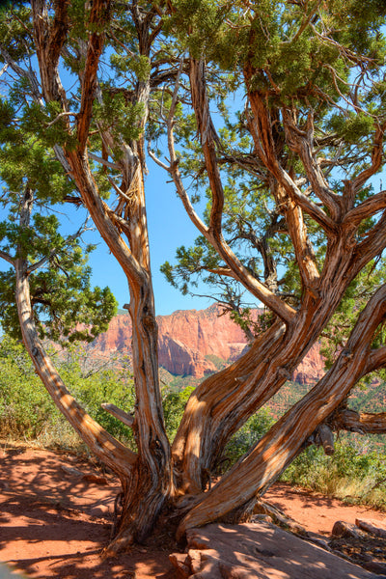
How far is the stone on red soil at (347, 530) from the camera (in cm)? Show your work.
Edge pixels: (331, 533), (363, 534)
Actual size: about 39.7 cm
Size in pixels = sqrt((363 - 331)^2 + (534 - 533)^2) = 32 px
Focal length: about 370 px
Depth = focal length * actual size / size in pixels = 370 * 39.7 / 32 = 459.0 cm
